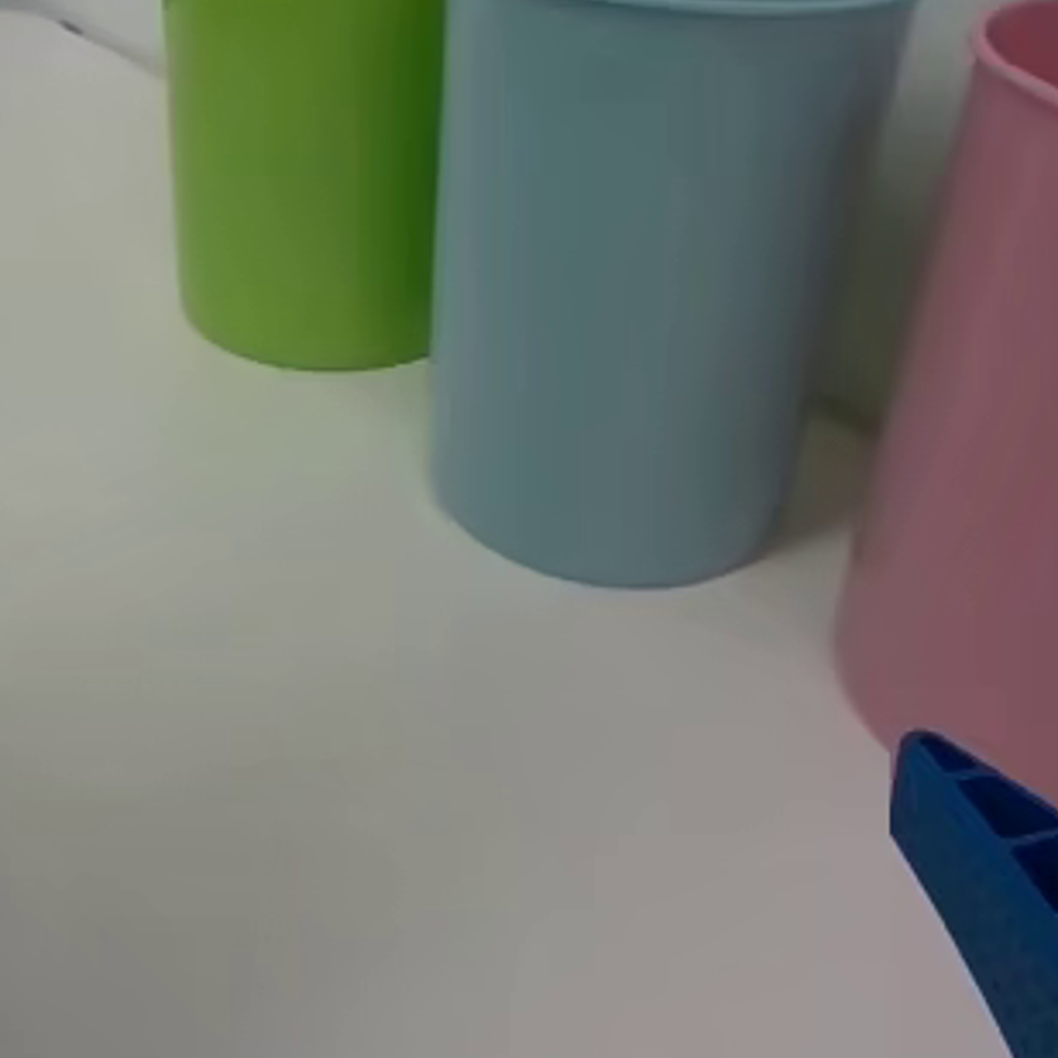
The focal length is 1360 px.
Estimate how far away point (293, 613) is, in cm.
48.9
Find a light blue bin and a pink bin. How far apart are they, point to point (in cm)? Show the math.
Light blue bin: pixel (650, 176), depth ~ 42.1 cm
Pink bin: pixel (1039, 544), depth ~ 37.6 cm
Gap in the image plane ~ 14.9 cm
Depth gap = 42.1 - 37.6 = 4.5 cm
Distance = sqrt(gap in the image plane**2 + depth gap**2) = sqrt(14.9**2 + 4.5**2) = 15.6 cm
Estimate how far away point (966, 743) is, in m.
0.416
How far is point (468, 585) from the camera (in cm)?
50.6
